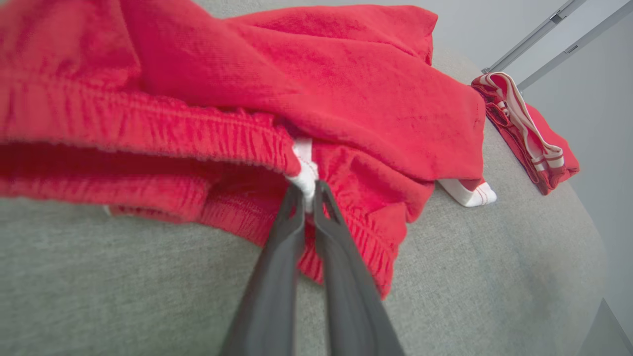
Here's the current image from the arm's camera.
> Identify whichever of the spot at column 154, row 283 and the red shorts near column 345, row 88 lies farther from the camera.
The red shorts near column 345, row 88.
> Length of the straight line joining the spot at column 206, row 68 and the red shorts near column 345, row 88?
7.8 centimeters.
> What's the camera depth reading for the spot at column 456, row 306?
15.8 centimeters.
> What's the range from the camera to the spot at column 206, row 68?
8.5 centimeters.
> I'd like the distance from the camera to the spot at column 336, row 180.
12.0 centimeters.
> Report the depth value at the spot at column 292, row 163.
8.9 centimeters.
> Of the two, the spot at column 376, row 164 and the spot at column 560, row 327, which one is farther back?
The spot at column 560, row 327.
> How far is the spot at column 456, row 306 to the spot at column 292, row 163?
15.5 centimeters.
